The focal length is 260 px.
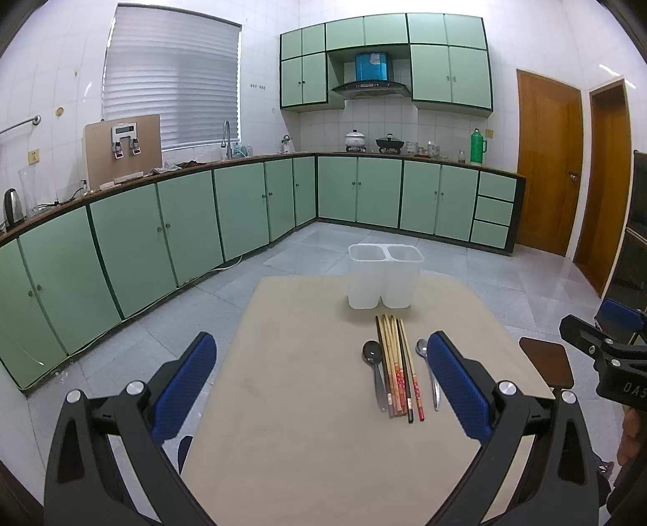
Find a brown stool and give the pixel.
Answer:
[545,362]

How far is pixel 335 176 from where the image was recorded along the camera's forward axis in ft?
8.460

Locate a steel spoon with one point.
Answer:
[429, 370]

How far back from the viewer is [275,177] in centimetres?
207.0

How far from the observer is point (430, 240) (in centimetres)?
233.7

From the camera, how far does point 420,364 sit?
38.5cm

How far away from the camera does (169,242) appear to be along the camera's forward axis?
133.8 cm

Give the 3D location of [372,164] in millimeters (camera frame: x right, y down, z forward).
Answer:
(475, -953, 2336)

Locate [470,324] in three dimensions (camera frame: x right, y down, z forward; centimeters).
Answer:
(31.0, 13.0, 46.5)

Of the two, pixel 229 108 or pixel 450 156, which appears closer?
pixel 229 108

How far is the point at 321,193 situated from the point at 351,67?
5.465ft

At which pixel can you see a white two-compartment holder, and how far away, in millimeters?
[385, 277], 498 millimeters

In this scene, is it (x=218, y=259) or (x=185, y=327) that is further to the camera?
(x=218, y=259)

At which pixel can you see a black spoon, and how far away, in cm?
[374, 366], 38.7 cm

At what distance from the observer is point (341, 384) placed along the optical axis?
0.358 metres

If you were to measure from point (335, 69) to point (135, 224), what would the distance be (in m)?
2.614

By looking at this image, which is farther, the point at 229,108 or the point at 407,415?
the point at 229,108

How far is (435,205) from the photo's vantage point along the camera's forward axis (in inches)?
86.40

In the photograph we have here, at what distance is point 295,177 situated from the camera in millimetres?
2344

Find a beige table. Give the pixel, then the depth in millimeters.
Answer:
(303, 408), 317 millimeters

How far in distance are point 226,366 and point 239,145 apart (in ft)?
7.864

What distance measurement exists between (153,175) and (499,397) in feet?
5.472
